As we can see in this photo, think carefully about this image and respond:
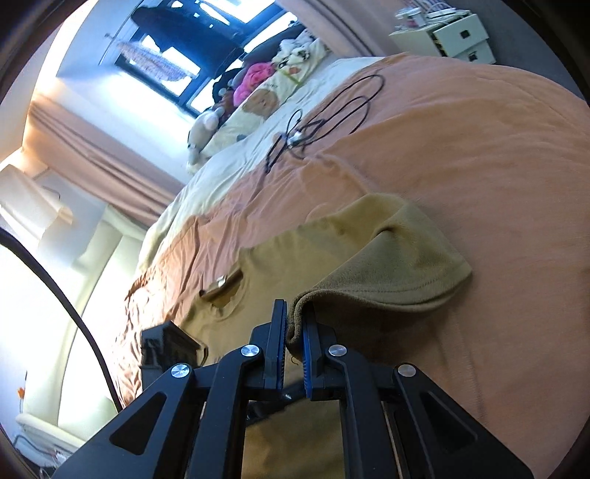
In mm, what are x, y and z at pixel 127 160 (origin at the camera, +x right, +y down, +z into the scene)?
(-1125, -591, 1252)

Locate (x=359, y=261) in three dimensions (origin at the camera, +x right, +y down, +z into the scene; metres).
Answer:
(0.045, 0.009, 0.149)

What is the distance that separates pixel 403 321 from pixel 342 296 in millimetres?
72

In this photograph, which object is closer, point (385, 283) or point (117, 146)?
point (385, 283)

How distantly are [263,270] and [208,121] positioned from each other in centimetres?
132.6

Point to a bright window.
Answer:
(176, 59)

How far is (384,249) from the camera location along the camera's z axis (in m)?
0.157

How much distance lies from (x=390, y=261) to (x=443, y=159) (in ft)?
0.509

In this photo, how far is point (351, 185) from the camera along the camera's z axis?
29.0cm

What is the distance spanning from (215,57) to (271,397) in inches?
72.90

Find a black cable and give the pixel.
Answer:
[332, 118]

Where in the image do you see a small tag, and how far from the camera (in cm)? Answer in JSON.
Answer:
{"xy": [221, 286], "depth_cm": 34.5}

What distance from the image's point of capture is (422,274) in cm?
14.6

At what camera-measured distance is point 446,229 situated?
0.173m

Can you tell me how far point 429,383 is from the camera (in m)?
0.060

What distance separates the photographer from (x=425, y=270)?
147mm

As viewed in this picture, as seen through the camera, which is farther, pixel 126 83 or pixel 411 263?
pixel 126 83

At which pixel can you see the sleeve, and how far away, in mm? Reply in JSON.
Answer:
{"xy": [398, 273], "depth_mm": 146}

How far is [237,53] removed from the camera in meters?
1.225

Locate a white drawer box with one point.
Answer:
[454,37]

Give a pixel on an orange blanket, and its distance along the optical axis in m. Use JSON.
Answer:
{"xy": [461, 155], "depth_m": 0.191}

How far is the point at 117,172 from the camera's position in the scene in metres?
1.259

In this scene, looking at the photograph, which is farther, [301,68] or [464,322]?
[301,68]
